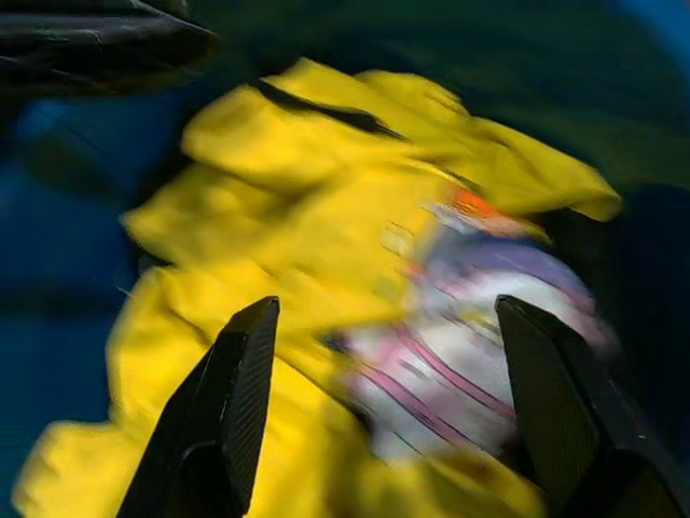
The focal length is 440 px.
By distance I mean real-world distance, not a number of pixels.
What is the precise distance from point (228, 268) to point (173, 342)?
0.041m

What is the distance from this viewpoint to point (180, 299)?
0.195m

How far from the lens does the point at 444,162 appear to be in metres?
0.219

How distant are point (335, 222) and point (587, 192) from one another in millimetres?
123

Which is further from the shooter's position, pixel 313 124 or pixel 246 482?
pixel 313 124

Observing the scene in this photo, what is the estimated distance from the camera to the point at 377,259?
7.33 inches

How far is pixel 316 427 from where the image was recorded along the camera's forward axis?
0.572 feet

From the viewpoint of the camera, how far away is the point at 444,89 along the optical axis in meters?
0.247

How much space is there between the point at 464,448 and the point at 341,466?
0.047 meters

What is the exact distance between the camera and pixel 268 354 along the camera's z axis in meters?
0.104

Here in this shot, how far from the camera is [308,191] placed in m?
0.208

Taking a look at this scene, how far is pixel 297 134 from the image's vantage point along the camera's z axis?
0.699 ft

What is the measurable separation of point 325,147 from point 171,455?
0.547ft

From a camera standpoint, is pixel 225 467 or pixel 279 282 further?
pixel 279 282

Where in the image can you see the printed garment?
(484,324)

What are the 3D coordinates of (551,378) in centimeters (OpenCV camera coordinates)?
(4.0, 2.4, 8.3)

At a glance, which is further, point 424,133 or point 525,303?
point 424,133

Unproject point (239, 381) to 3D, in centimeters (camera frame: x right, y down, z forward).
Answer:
(-1.9, 2.3, 7.9)
